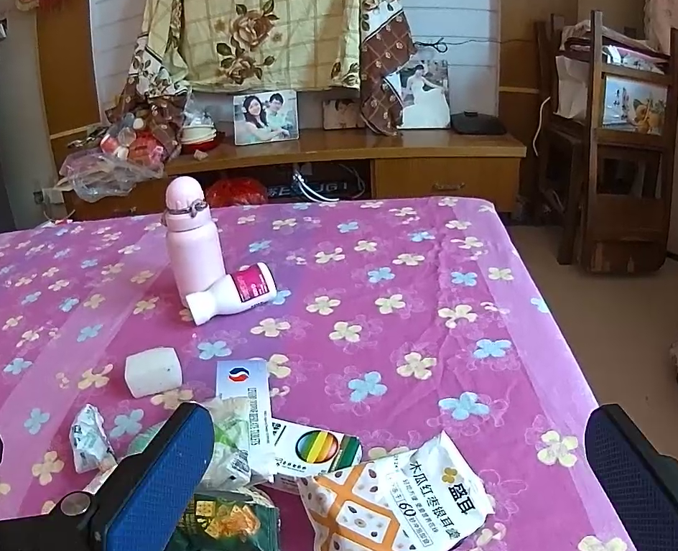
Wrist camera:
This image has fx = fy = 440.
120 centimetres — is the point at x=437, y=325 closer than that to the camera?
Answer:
Yes
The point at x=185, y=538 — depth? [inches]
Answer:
9.2 inches
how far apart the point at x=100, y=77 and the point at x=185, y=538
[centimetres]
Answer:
201.5 centimetres
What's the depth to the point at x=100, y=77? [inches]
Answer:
64.8 inches
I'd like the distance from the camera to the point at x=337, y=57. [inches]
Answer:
59.7 inches
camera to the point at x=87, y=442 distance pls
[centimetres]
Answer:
33.4 centimetres
